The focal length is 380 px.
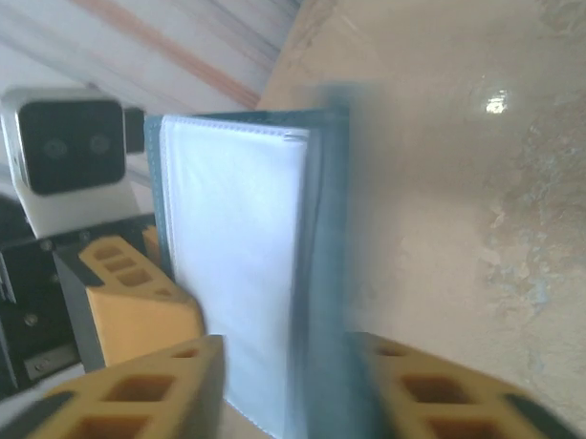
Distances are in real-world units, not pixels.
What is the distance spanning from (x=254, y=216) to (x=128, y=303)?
60mm

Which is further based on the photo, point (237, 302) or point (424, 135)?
point (424, 135)

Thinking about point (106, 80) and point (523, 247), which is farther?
point (106, 80)

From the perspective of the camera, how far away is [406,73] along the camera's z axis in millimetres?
426

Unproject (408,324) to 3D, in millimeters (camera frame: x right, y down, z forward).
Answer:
(99, 89, 323)

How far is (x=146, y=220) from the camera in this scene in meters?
0.182

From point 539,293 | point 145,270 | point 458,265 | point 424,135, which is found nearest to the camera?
point 145,270

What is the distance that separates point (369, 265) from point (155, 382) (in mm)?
321

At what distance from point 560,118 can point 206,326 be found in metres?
0.302

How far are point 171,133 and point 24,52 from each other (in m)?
0.598

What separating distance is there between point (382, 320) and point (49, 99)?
300 mm

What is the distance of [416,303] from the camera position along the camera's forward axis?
324mm

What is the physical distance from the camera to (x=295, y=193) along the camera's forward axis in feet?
0.276

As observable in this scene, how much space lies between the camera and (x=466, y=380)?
0.226ft

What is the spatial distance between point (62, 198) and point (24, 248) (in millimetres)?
27

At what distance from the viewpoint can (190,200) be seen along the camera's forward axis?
4.44 inches

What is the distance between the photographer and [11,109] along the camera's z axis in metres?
0.143

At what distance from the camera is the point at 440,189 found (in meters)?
0.344

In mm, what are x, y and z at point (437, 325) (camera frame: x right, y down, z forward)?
(116, 85, 304)

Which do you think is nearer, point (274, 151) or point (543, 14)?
point (274, 151)

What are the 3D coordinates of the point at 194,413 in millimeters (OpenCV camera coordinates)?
(-17, 34, 66)

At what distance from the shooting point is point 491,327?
273 mm

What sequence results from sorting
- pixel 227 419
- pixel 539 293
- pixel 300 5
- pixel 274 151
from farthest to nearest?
pixel 300 5
pixel 227 419
pixel 539 293
pixel 274 151
